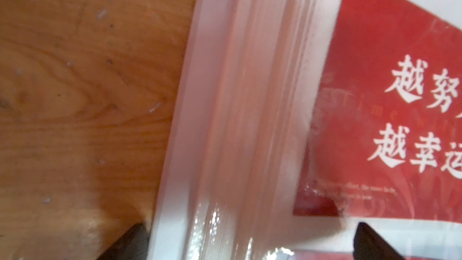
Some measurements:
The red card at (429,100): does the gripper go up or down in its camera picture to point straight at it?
up
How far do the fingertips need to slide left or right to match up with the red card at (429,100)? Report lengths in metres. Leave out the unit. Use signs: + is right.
0.093
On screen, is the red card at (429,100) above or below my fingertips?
above
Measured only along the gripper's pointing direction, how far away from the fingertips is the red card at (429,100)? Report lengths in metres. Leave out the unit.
0.041
